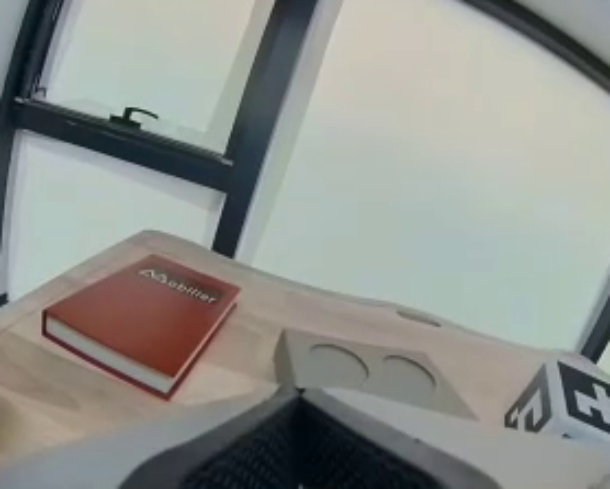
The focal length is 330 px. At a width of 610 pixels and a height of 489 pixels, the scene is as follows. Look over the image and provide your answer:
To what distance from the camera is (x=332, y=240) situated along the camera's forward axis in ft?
3.628

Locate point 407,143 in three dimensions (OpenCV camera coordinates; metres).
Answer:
(0.332, -0.326, 1.025)

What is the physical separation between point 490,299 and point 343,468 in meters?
1.313

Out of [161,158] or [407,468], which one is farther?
[161,158]

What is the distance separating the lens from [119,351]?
0.304 meters

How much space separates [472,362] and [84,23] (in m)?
1.526

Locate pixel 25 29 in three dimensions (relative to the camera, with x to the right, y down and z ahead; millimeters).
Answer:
(-936, -719, 775)

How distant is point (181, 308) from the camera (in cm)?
42.1

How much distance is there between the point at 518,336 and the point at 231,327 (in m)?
1.273

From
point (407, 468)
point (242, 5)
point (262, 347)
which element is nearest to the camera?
point (407, 468)

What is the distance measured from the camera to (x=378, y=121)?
1.006 meters

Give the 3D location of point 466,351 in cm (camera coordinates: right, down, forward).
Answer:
(35.8, 24.0, 68.4)

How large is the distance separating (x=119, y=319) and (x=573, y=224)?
1.493m

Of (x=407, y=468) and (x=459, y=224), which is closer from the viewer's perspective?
(x=407, y=468)

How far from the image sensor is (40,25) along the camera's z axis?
802mm

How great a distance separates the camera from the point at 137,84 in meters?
0.949

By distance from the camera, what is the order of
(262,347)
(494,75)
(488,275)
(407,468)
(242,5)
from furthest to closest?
(488,275), (494,75), (242,5), (262,347), (407,468)

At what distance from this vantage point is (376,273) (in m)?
1.140

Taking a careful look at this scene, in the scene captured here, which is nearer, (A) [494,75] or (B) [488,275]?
(A) [494,75]

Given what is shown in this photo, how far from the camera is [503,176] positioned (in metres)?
1.057

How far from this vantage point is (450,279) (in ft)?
3.783

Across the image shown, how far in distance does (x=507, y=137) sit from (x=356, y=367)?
1.026 meters

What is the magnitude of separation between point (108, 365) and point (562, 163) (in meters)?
1.448
